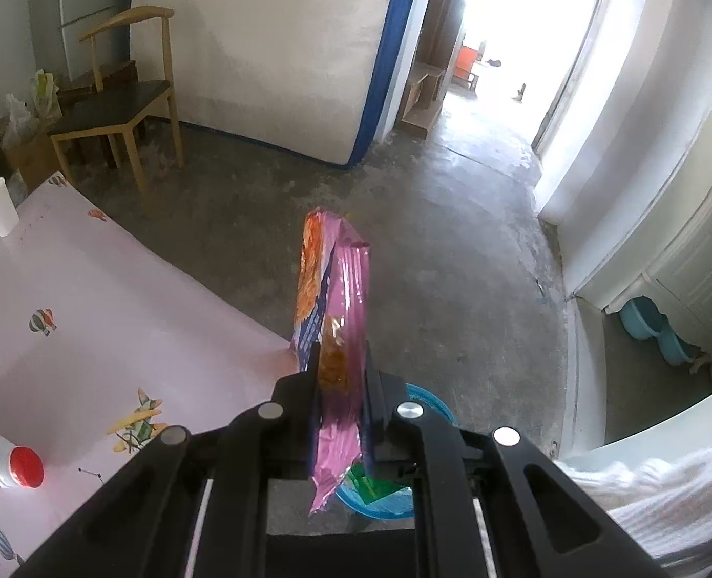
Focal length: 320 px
What's the as-the-crow-flies distance from the pink cloth at (84, 307) to the leaning mattress at (263, 51)? Round it.

117 cm.

Can you tell how far the leaning mattress at (263, 51) is from the camera? Round it.

94 cm.

I'm trying to figure out if the surface at (547, 208) or the pink cloth at (84, 307) is closer to the camera. Which?

The pink cloth at (84, 307).

